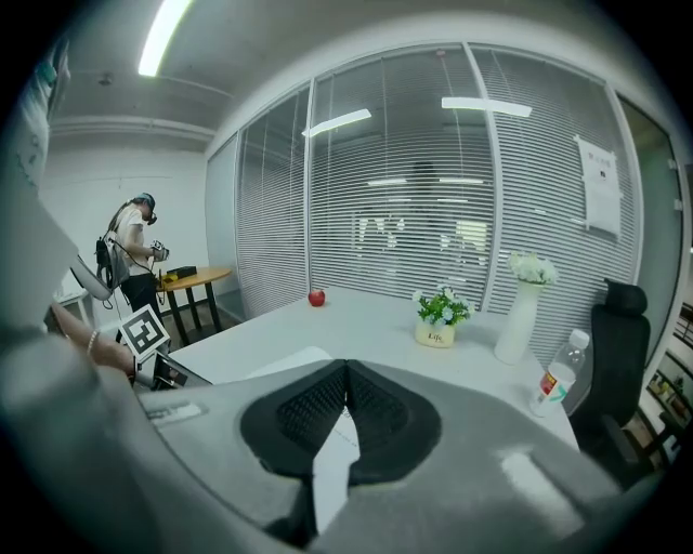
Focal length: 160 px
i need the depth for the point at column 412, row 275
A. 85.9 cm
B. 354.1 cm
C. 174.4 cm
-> A
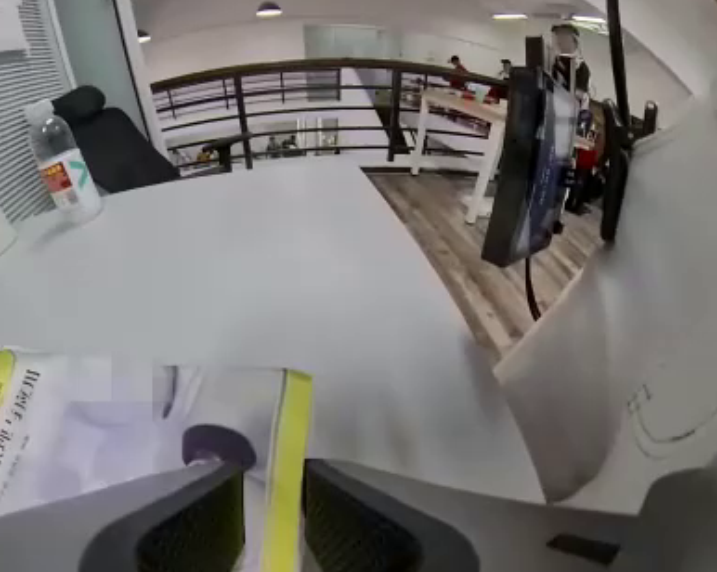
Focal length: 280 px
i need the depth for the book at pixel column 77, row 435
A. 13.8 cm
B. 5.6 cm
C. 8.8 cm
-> C
